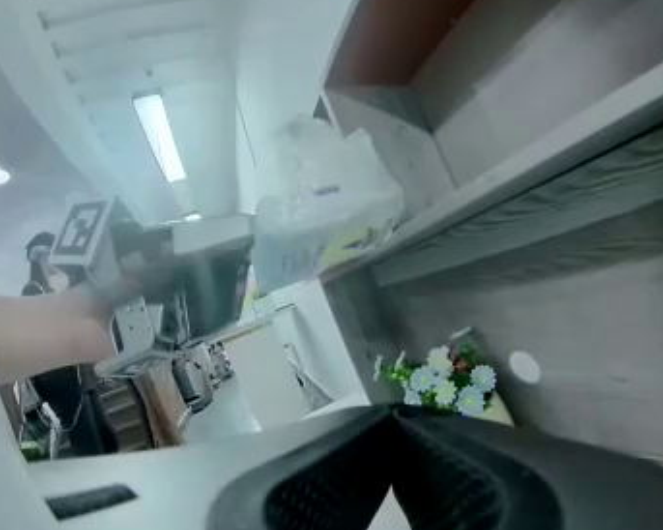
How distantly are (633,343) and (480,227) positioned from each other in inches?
8.35

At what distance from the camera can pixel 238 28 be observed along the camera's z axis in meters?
1.30

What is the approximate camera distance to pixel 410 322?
22.57 inches

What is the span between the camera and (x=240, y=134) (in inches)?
78.46

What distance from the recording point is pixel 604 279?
20.1 centimetres

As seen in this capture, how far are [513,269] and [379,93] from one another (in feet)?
0.94

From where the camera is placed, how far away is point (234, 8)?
1284 millimetres

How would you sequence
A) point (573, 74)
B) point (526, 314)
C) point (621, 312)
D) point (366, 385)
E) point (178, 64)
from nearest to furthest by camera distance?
point (573, 74), point (621, 312), point (526, 314), point (366, 385), point (178, 64)

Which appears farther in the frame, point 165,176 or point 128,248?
point 165,176

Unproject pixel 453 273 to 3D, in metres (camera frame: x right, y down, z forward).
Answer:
(0.181, 0.014, 0.409)

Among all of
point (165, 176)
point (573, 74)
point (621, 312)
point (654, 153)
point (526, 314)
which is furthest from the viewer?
point (165, 176)

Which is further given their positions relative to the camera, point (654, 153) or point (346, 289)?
point (346, 289)

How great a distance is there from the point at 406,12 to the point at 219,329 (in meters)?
0.37

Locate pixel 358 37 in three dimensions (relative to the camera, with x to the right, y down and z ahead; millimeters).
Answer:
(19, -239, 260)

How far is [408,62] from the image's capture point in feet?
1.05

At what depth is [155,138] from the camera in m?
2.03

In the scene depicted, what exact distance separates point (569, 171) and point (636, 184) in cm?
5.9

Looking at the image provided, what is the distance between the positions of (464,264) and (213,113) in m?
2.63

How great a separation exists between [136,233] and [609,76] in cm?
41.1

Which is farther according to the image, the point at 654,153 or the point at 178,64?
the point at 178,64

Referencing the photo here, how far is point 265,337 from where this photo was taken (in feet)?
5.03

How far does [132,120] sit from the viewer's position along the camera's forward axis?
211.1 cm

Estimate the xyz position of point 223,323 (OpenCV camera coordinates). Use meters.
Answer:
(-0.103, 0.055, 0.275)
